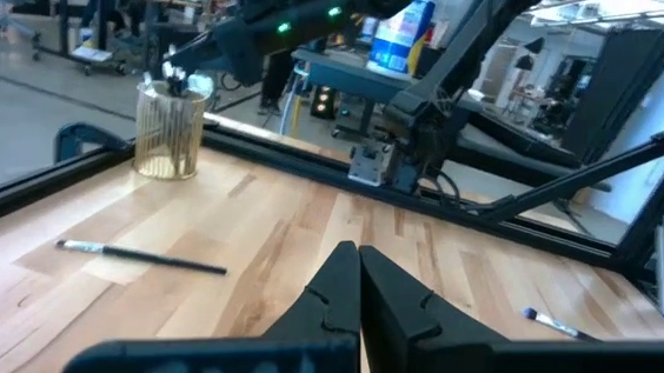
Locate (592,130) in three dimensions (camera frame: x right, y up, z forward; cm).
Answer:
(234.6, 50.8, 344.1)

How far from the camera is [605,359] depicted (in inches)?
1.45

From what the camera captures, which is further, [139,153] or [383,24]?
[383,24]

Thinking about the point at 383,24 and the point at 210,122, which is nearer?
the point at 210,122

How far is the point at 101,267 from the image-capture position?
305 mm

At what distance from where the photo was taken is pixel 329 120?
3.621 metres

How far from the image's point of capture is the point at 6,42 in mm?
3809

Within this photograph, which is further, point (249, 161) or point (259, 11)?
point (249, 161)

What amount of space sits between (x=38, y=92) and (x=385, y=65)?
3123mm

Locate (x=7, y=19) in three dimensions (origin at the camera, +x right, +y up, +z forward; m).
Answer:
(-3.201, 1.649, 3.718)

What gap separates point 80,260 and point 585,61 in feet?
15.378

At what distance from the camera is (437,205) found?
1.906ft

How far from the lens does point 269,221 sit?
44.2 centimetres

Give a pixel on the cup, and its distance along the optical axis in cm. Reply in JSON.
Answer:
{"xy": [171, 128], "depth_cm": 45.6}

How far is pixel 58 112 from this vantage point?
2612 mm

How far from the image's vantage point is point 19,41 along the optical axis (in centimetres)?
375.5

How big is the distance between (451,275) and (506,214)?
0.606 ft

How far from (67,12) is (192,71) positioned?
4.068m
